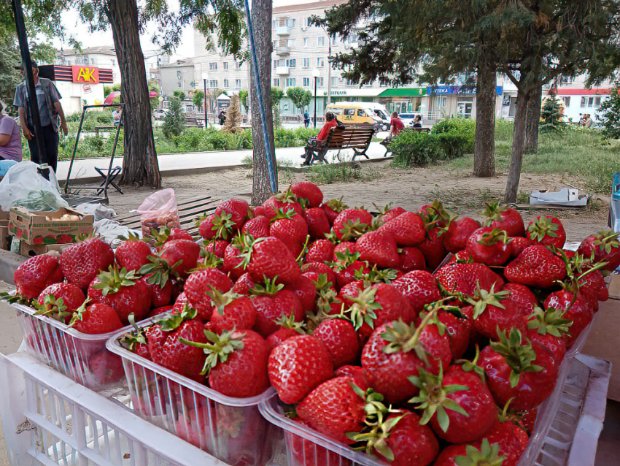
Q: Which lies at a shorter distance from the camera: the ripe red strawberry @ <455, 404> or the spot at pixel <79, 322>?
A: the ripe red strawberry @ <455, 404>
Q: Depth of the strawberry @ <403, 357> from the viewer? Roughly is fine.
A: It's about 15 in away.
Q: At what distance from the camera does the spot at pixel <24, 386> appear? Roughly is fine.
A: Roughly 19 in.
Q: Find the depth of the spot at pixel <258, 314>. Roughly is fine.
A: Depth: 17 in.
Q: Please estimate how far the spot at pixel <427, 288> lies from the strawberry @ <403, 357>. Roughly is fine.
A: Roughly 3 in in a straight line.
